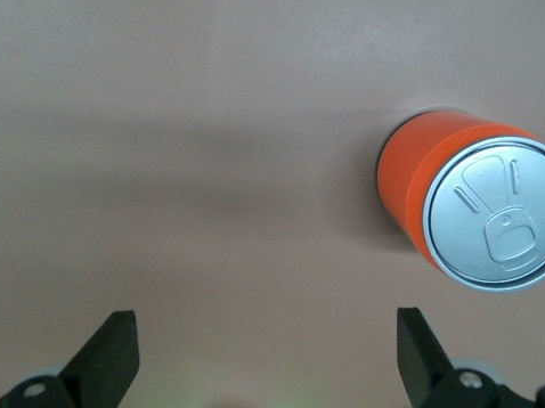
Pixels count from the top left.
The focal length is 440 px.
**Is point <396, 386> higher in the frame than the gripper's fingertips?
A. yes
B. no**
B

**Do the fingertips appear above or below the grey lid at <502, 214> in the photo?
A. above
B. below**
B

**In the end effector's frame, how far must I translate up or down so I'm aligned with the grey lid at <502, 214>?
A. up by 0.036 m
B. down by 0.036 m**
B

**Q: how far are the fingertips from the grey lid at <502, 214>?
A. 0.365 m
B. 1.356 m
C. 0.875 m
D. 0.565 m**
A

